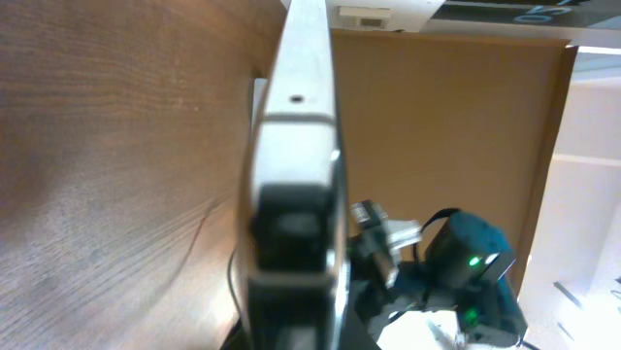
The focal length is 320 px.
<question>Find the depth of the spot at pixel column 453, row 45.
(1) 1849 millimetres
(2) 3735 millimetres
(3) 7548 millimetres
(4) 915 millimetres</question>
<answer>4</answer>
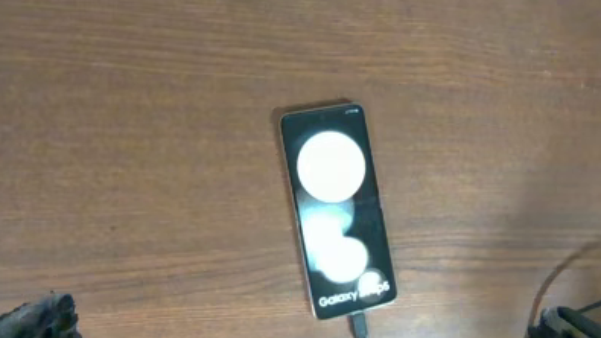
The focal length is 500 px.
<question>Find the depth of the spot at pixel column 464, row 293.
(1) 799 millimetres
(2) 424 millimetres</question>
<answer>2</answer>
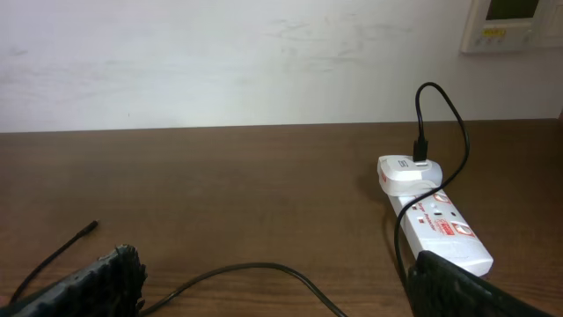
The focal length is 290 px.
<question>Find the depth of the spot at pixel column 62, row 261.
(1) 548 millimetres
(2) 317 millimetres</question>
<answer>2</answer>
